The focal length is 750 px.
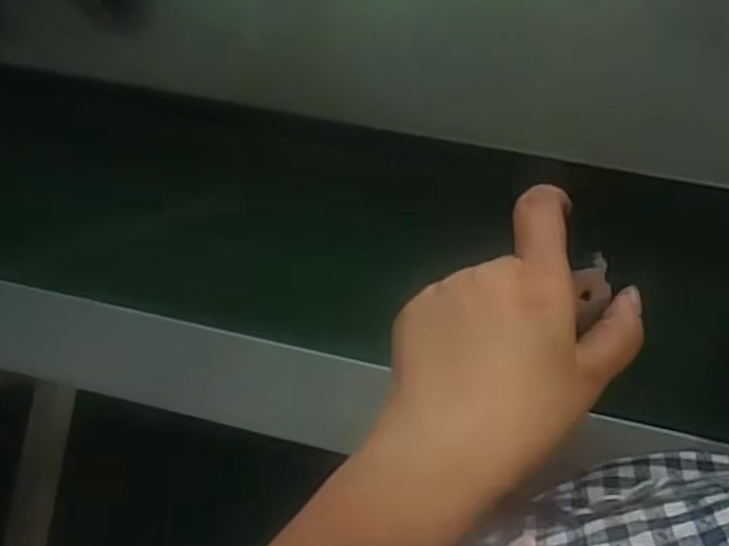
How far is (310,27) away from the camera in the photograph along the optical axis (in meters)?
0.39

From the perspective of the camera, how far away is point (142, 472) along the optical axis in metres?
1.23

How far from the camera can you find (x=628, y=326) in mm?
305

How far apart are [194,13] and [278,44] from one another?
0.152 ft

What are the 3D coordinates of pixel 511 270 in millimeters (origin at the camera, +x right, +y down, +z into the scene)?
(58, -1, 290)

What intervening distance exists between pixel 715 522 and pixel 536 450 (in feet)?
0.22

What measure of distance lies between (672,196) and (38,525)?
100.7 centimetres

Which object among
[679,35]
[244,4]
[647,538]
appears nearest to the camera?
[647,538]

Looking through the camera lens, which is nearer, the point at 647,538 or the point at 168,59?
the point at 647,538

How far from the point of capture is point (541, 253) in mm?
291

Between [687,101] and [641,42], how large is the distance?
0.121 feet

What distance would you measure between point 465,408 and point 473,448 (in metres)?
0.01

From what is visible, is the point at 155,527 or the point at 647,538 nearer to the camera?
the point at 647,538

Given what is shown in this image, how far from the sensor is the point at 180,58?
1.295 feet

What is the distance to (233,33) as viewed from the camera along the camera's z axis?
0.39 meters

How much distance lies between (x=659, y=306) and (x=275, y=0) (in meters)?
0.28

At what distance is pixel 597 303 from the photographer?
31.8 cm

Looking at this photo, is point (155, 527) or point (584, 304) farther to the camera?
point (155, 527)

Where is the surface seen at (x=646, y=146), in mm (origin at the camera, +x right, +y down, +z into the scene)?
(142, -64, 365)

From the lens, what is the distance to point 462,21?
36.9 cm

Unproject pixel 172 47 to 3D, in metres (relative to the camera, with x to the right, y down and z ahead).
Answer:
(-0.097, -0.117, 0.395)

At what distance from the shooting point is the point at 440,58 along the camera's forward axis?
14.65 inches

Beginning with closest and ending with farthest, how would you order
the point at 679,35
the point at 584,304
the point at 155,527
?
1. the point at 584,304
2. the point at 679,35
3. the point at 155,527
